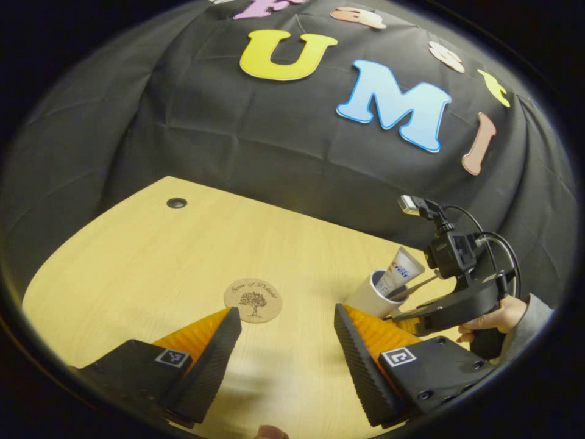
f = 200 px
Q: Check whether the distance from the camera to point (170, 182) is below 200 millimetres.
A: no
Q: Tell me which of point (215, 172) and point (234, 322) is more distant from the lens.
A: point (215, 172)
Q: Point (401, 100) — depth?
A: 519 millimetres
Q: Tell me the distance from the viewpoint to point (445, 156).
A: 575 millimetres
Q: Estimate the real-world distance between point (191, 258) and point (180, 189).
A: 348 millimetres
